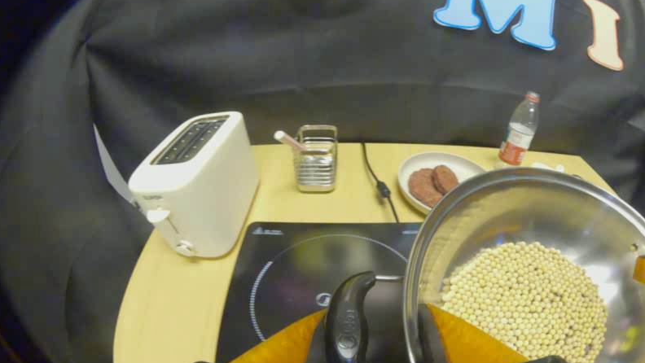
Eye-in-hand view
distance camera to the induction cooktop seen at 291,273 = 30.6 cm
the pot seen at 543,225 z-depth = 19.4 cm
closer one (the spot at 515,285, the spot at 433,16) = The spot at 515,285
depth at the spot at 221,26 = 45.2 cm
